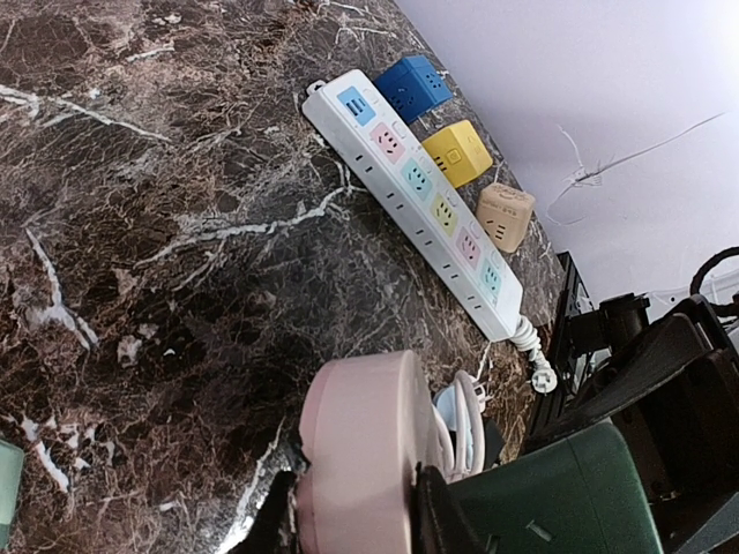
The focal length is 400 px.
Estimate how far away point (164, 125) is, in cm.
22.3
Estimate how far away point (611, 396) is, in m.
0.116
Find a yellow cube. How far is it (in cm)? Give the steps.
Position in the image: (457, 150)
Edge pixels: (443, 129), (476, 178)
Span in pixels = √((476 − 443)² + (178 − 129)²) = 59 px
Physical span ≈ 5.9 cm
Distance = focal length × physical span / span in pixels = 400 × 5.9 / 59 = 40.0 cm
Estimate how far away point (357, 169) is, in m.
0.328
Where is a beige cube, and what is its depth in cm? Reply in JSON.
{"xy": [504, 207], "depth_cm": 40.0}
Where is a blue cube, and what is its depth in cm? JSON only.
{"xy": [411, 85], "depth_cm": 36.3}
